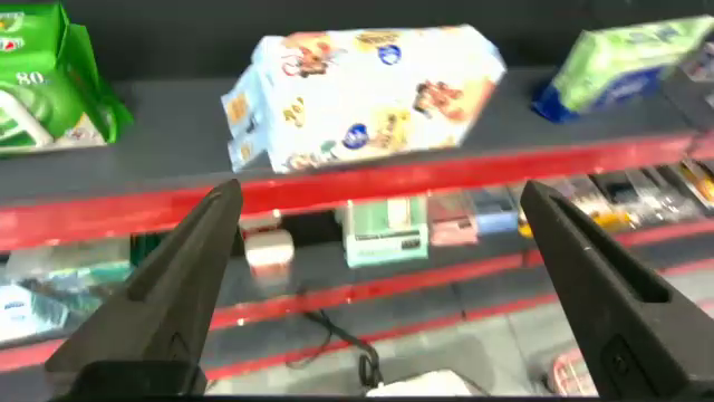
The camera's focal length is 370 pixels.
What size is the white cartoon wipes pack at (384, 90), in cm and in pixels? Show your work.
Real size ≈ 25.1 cm
Edges: (224, 111), (503, 75)
Size in the image = √((503 - 224)² + (111 - 75)²) = 281 px
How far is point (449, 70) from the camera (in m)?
0.303
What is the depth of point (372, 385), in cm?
105.7
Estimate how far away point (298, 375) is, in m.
1.042
